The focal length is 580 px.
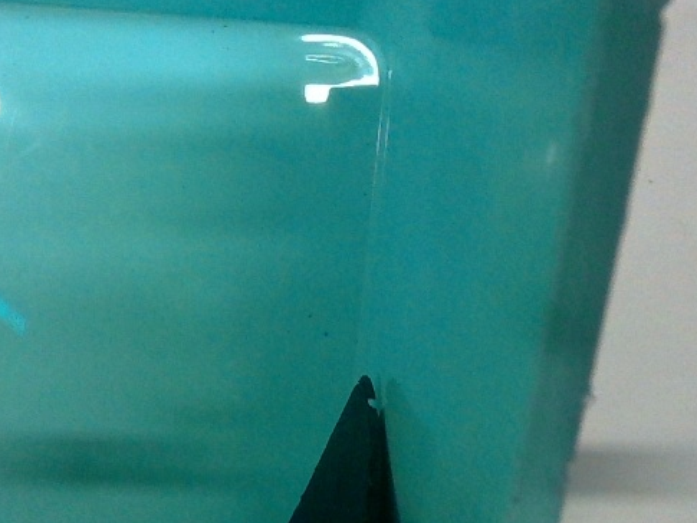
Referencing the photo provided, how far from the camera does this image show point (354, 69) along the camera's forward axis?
0.411 ft

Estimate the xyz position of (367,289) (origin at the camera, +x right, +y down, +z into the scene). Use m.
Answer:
(0.004, 0.006, 0.133)

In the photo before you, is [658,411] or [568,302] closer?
[568,302]

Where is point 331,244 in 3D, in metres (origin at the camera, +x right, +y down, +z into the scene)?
(-0.004, -0.004, 0.133)

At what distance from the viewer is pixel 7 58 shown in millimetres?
125

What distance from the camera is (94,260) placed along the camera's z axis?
0.13m

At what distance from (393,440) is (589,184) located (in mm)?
46

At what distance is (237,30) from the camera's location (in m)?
0.12

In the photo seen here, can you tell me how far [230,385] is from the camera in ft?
0.46

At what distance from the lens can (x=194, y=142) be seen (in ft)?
0.43

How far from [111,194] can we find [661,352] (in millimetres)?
137

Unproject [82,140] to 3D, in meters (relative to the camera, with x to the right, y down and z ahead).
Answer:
(-0.061, -0.028, 0.129)

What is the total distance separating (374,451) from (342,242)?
0.06m

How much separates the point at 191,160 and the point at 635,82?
4.02 inches

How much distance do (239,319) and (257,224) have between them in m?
0.02

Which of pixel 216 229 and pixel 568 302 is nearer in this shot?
pixel 568 302

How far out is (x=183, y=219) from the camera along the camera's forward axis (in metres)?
0.13

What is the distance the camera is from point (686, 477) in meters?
0.15

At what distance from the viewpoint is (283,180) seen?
13.1 cm

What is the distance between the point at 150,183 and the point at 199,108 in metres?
0.02

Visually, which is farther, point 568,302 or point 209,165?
point 209,165
